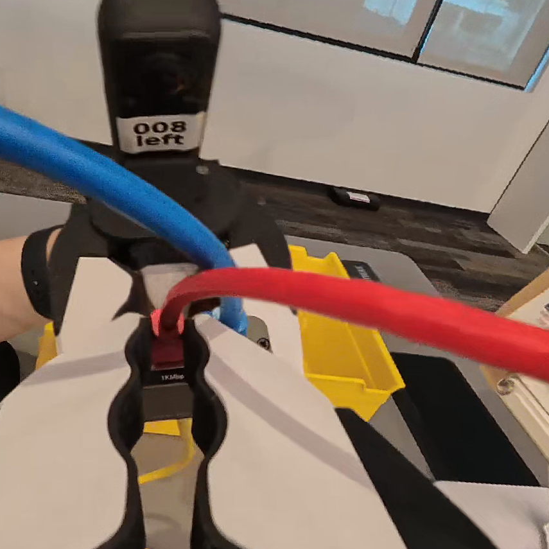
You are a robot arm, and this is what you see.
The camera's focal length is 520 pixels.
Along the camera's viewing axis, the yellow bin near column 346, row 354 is 51.6 centimetres out.
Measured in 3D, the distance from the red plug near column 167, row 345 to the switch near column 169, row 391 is 1.9 centimetres.
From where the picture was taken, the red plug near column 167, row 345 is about 13.6 centimetres away.
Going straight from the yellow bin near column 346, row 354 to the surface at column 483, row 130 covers 322.8 centimetres.
